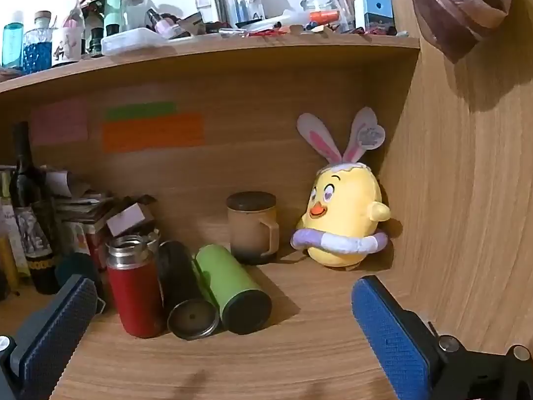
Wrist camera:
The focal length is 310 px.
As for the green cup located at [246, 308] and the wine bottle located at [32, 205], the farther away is the wine bottle.
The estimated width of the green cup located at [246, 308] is 54 millimetres.
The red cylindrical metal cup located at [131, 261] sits 336 millimetres from the camera.
